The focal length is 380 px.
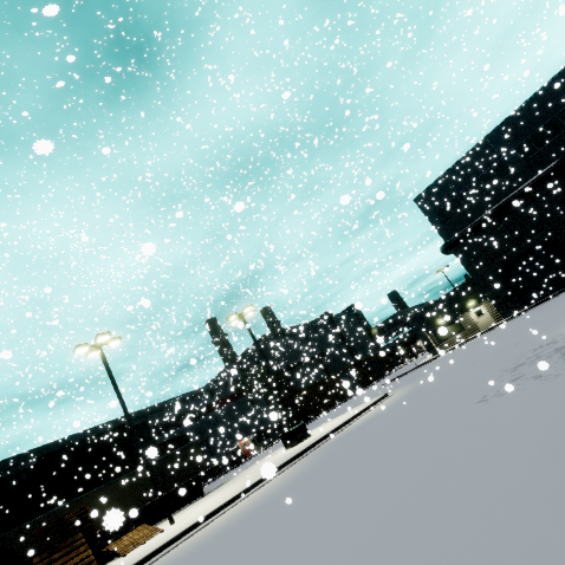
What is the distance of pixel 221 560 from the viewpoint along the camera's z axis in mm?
7211

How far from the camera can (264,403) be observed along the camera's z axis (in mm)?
54385

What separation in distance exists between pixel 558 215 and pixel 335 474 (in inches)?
1353

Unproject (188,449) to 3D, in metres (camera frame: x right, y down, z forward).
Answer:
(-7.30, 13.02, 27.55)

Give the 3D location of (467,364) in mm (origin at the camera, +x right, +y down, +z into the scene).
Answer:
(8912, 4137, 18612)

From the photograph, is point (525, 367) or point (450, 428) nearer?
point (450, 428)

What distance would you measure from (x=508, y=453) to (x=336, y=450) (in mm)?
9646

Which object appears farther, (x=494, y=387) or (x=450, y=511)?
(x=494, y=387)

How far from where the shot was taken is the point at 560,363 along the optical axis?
28.4ft

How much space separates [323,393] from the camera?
210 ft

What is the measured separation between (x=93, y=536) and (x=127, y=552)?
2217 millimetres

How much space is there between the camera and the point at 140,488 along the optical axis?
23830 mm

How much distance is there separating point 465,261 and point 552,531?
3934 centimetres

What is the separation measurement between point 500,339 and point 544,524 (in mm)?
21397

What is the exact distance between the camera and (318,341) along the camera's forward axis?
71951 mm

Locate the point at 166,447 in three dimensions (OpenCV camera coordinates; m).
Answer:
(-10.23, 14.54, 31.13)

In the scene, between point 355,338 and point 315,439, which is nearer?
point 315,439

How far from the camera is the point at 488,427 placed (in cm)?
674

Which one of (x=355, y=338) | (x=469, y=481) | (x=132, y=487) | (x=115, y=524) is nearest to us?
(x=115, y=524)

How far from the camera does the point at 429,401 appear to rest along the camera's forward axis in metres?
13.5

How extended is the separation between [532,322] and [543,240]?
16954mm

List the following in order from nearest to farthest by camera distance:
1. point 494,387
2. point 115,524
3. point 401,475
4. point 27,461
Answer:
point 115,524 → point 401,475 → point 494,387 → point 27,461

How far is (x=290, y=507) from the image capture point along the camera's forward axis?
8681 mm
